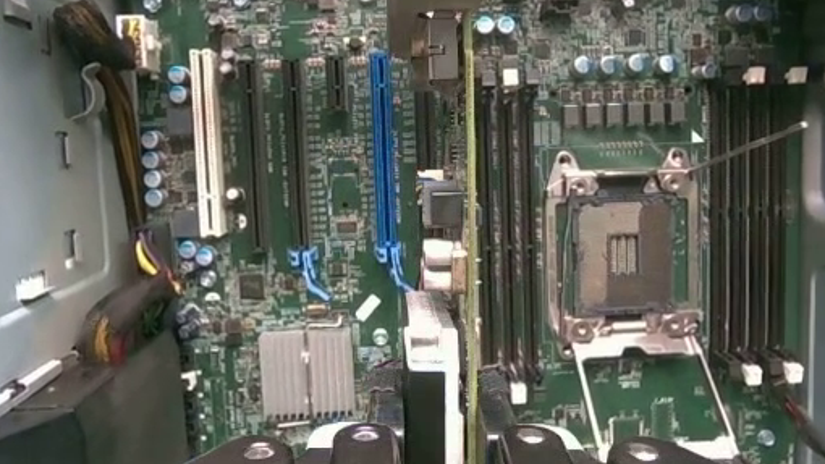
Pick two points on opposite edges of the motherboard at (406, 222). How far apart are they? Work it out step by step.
Physical size ≈ 30.7 cm
Edge pixels: (174, 239), (797, 196)
Size in pixels = √((797 − 174)² + (239 − 196)²) = 624 px
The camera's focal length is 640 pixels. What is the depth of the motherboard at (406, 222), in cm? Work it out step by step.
Distance = focal length × physical size / size in pixels = 640 × 30.7 / 624 = 31.5 cm
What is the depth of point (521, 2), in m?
0.303
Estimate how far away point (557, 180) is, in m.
0.309
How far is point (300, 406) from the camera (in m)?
0.306
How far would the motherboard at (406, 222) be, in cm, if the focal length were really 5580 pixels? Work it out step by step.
Distance = focal length × physical size / size in pixels = 5580 × 30.7 / 624 = 274.5 cm
